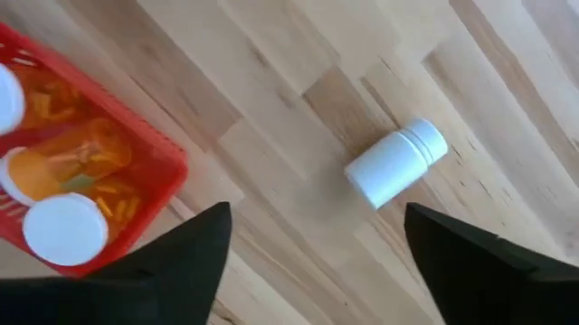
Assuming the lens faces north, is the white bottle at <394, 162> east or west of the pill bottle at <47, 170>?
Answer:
East
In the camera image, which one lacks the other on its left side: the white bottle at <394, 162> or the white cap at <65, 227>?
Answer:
The white cap
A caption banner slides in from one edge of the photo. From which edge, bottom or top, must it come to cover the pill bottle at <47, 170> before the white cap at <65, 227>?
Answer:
Top
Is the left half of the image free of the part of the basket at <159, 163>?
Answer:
No
